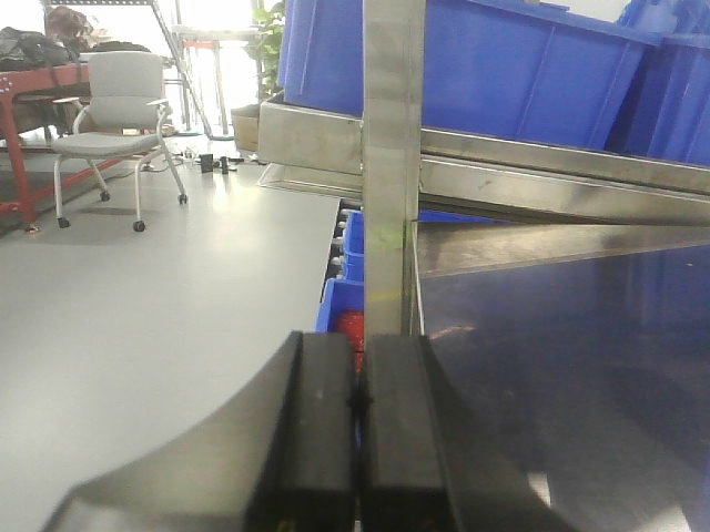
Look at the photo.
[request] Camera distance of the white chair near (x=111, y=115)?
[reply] 280 centimeters.
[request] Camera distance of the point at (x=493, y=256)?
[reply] 54 centimeters.
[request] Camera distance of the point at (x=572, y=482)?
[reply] 27 centimeters.
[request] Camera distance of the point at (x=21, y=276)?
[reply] 217 centimeters.
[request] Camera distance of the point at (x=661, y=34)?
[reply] 68 centimeters.
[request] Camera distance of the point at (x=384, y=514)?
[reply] 7 centimeters.
